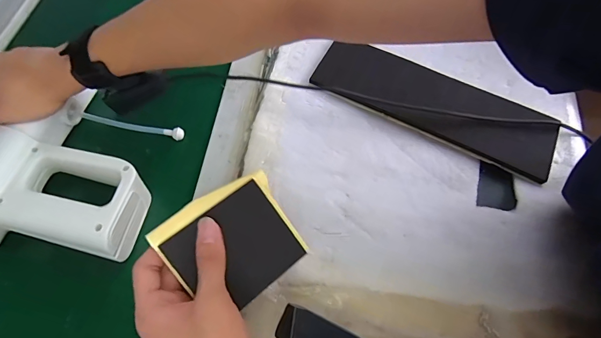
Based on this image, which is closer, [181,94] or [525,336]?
[525,336]

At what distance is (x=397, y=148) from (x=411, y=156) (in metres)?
0.019

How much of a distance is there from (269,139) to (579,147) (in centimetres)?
37.8

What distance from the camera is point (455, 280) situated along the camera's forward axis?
353 millimetres

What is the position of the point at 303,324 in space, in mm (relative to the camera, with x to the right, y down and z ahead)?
(3, 121, 274)

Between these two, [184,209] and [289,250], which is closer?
[184,209]

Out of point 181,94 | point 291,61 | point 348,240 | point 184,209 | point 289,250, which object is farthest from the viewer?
point 291,61

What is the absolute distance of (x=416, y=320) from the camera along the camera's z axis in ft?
1.097

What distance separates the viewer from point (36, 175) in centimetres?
34.1

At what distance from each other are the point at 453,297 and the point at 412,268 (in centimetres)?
4.6

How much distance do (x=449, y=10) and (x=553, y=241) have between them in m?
0.273

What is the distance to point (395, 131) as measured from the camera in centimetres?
42.1

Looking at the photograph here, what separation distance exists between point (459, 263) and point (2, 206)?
0.438 meters

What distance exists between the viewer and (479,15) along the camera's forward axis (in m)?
0.217

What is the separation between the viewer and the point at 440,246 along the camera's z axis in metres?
0.369

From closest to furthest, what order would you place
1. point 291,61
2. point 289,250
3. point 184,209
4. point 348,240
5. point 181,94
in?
point 184,209
point 289,250
point 348,240
point 181,94
point 291,61

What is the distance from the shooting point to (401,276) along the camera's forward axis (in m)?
0.355

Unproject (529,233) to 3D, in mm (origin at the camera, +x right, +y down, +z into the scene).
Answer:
(238, 67, 365)

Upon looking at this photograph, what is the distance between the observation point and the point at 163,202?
1.452 feet

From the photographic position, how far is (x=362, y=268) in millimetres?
355

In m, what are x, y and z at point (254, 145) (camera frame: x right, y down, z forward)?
(-0.053, -0.027, 0.403)

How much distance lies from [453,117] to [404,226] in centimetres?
14.7
